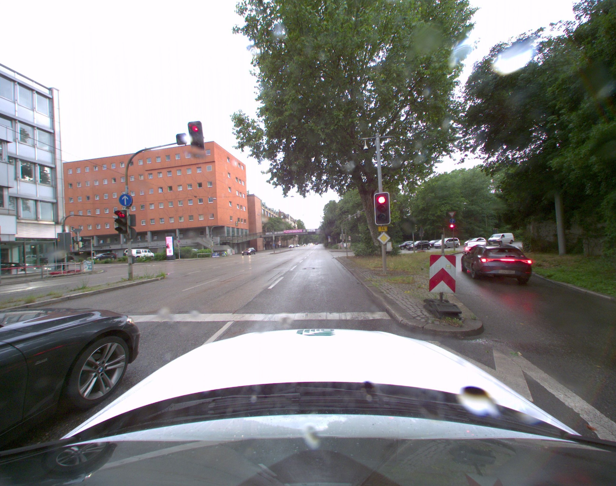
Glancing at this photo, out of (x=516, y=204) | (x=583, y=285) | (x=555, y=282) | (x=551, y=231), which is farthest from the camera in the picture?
(x=516, y=204)

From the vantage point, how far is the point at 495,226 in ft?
205

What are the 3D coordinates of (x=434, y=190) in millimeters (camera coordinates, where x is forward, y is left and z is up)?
(56180, -29717, 12238)

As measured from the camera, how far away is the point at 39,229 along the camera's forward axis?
21.7m

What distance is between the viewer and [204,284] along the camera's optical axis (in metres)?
9.44

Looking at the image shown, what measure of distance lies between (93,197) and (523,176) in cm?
8750

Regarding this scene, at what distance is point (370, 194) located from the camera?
74.5 ft

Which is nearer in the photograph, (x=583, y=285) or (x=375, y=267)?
(x=583, y=285)

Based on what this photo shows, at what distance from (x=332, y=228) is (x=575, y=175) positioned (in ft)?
182

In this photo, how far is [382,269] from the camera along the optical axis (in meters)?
11.4

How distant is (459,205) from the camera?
52154mm

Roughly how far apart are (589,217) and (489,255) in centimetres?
1132

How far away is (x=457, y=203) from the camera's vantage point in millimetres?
52703

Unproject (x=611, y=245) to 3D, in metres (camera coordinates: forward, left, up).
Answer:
(9.76, -12.65, -0.15)

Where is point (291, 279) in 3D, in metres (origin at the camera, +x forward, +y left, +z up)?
(10.03, 0.93, -1.63)

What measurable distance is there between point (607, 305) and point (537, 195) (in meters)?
18.6

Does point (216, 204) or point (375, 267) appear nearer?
point (375, 267)

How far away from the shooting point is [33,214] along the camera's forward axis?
22.1m

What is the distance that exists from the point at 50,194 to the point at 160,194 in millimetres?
38786

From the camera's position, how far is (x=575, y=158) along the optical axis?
19.7 ft

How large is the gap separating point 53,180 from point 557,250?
4552 centimetres

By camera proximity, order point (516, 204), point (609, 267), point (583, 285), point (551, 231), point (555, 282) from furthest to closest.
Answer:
point (516, 204)
point (551, 231)
point (609, 267)
point (555, 282)
point (583, 285)

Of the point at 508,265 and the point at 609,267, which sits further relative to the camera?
the point at 609,267
